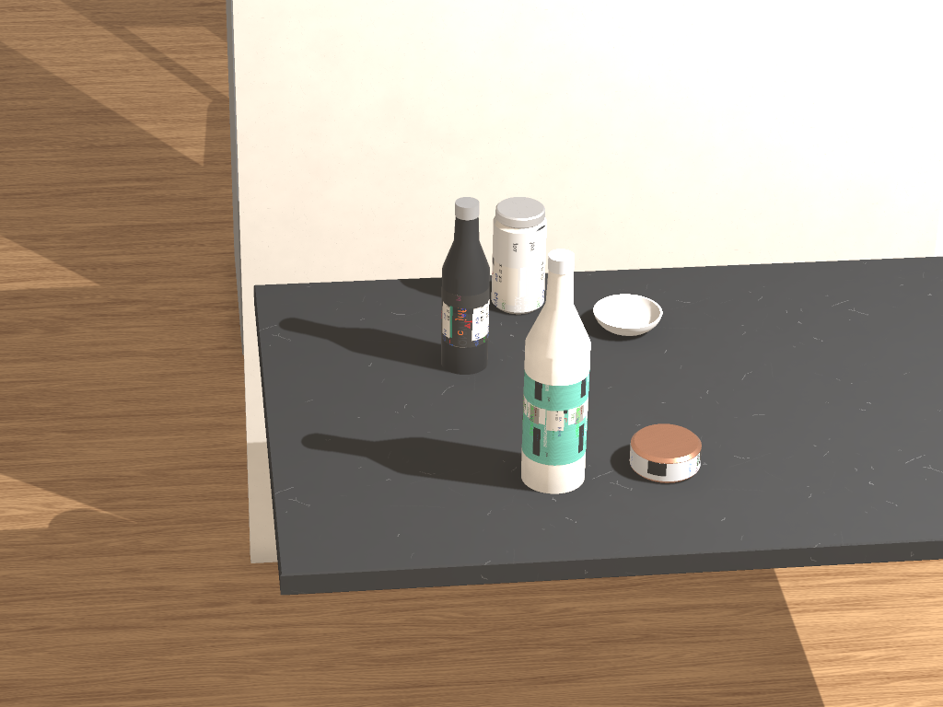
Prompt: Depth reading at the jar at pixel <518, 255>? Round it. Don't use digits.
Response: three hundred forty-one centimetres

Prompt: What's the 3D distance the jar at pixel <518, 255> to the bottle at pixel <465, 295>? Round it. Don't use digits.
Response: seventeen centimetres

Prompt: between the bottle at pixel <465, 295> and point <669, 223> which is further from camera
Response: point <669, 223>

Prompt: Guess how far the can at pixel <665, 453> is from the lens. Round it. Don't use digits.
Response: three hundred eleven centimetres

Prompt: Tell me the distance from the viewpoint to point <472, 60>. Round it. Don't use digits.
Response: three hundred sixty-three centimetres

